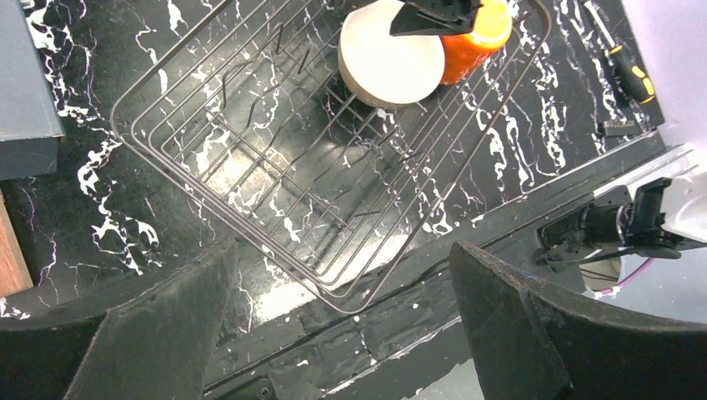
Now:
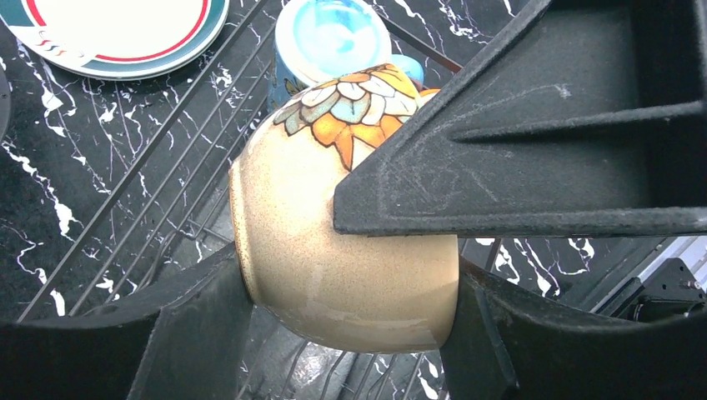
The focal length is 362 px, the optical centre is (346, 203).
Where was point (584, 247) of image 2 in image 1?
[558, 158]
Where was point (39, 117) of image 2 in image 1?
out of view
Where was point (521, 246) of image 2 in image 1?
[512, 142]
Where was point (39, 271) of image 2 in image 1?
[151, 51]
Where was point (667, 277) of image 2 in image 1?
[613, 197]
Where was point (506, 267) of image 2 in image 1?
[498, 154]
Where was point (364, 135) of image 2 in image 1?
out of view
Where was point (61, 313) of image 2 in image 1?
[163, 88]
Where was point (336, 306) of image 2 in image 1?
out of view
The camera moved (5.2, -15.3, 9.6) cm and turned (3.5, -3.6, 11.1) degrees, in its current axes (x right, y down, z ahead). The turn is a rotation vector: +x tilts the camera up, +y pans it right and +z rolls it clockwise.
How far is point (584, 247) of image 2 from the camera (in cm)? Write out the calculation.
Match in image 1: (558, 158)
Lens distortion: small
With the camera's turn undone = (558, 158) rotated by (-3.5, 3.6, -11.1) degrees = (576, 136)
Shift in y = 136 - 247 = -111 px
Pixels from centre = 136 - 203 = -67 px
Depth = (focal length · move down - pixels from centre · move ahead) / shift = (362 · (-15.3) - (-67) · 9.6) / (-111) = (-5538.6 - (-643.2)) / (-111) = -4895.4 / (-111) = 44.1 cm
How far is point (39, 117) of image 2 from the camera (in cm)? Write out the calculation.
Match in image 1: out of view, so can't triangulate
Estimated depth ≈ 32.2 cm
